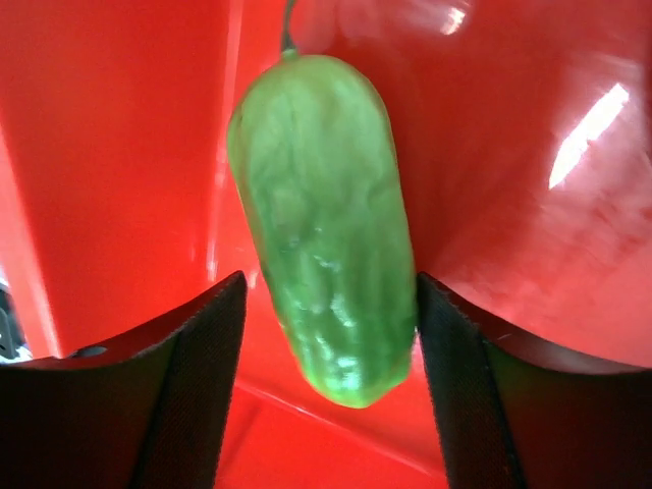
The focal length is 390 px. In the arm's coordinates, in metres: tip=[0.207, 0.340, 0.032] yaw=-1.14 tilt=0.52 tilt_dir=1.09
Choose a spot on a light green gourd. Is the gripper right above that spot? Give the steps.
Light green gourd: pixel (321, 204)
Spot straight below the gripper: (323, 277)
Gap right in the image ~ 0.008 m
Gap up in the image ~ 0.042 m
Image right, in the arm's axes = (cos(yaw), sin(yaw)) = (cos(-1.14), sin(-1.14)) = (0.418, -0.909)
Image up, in the arm's axes = (-sin(yaw), cos(yaw)) = (0.909, 0.418)
Move = gap right * image right + gap up * image up = 0.008 * (0.418, -0.909) + 0.042 * (0.909, 0.418) = (0.042, 0.010) m
Target = tip + move = (0.207, 0.340) + (0.042, 0.010) = (0.249, 0.350) m
Length of the move = sqrt(0.042**2 + 0.010**2) = 0.043 m
Lined up (within 0.02 m)? 0.043 >= 0.02, so no
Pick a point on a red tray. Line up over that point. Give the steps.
Red tray: pixel (113, 153)
Spot straight below the gripper: (323, 277)
Gap right in the image ~ -0.047 m
Gap up in the image ~ 0.055 m
Image right, in the arm's axes = (cos(yaw), sin(yaw)) = (cos(-1.14), sin(-1.14)) = (0.418, -0.909)
Image up, in the arm's axes = (-sin(yaw), cos(yaw)) = (0.909, 0.418)
Move = gap right * image right + gap up * image up = -0.047 * (0.418, -0.909) + 0.055 * (0.909, 0.418) = (0.030, 0.066) m
Target = tip + move = (0.207, 0.340) + (0.030, 0.066) = (0.237, 0.406) m
Length of the move = sqrt(0.030**2 + 0.066**2) = 0.072 m
Lined up already (within 0.02 m)? 0.072 >= 0.02, so no
